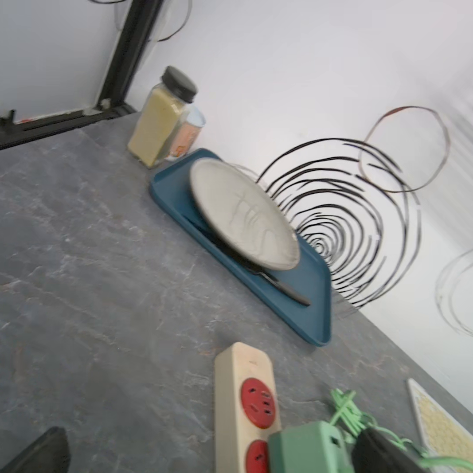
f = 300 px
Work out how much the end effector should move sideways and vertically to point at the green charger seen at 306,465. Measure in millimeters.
right 58 millimeters; down 98 millimeters

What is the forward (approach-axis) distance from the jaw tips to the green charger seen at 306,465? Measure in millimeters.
51 millimeters

